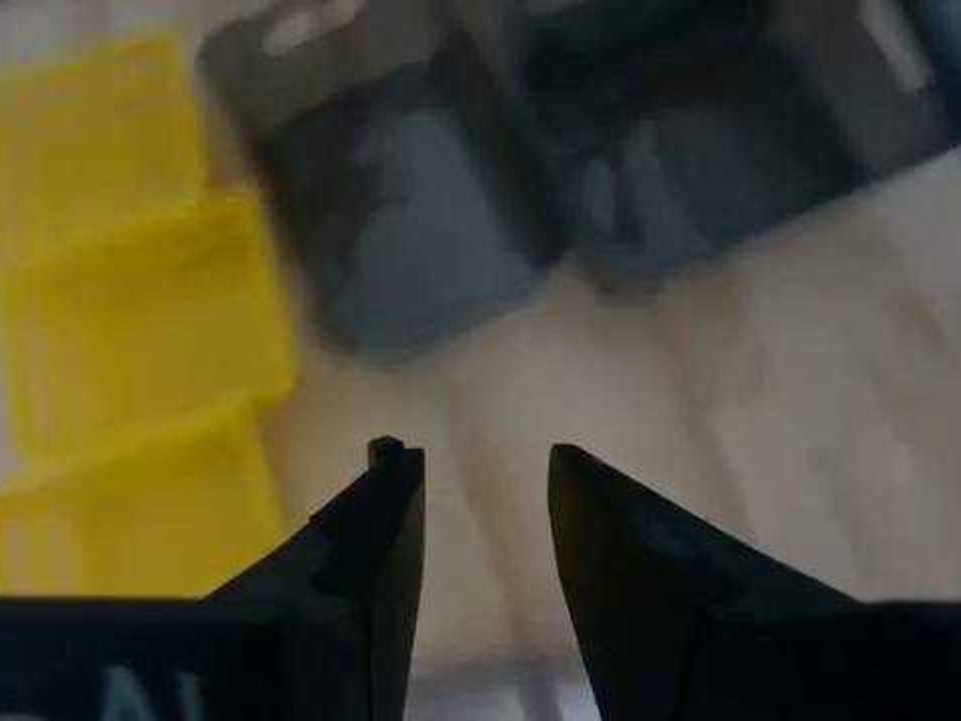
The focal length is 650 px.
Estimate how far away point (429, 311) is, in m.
0.38
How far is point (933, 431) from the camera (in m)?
0.35
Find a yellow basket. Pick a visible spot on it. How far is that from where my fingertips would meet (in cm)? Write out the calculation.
Where the fingertips would meet: pixel (499, 480), depth ≈ 11.0 cm
Yellow basket: pixel (71, 147), depth ≈ 36.5 cm
Forward = object depth - fingertip depth = 36.5 - 11.0 = 25.5 cm
Right of the fingertips ≈ -22.0 cm
Down from the fingertips ≈ -14.4 cm
Distance = √(forward² + right² + down²) = √(25.5² + (-22.0)² + (-14.4)²) = 36.6 cm
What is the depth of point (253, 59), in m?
0.41
